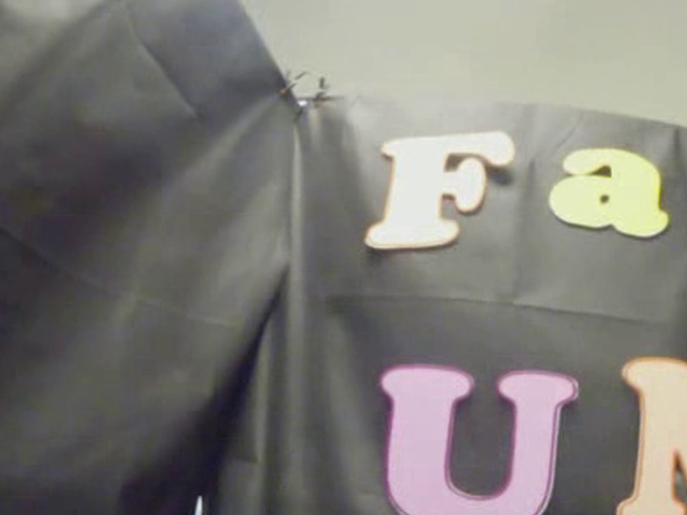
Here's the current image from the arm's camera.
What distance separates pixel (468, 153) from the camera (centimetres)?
About 114.3cm.
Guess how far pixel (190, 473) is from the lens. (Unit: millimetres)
Roughly 799mm.
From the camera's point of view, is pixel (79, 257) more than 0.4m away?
Yep
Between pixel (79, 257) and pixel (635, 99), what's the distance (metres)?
That's roughly 2.115m.
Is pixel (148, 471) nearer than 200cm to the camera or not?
Yep
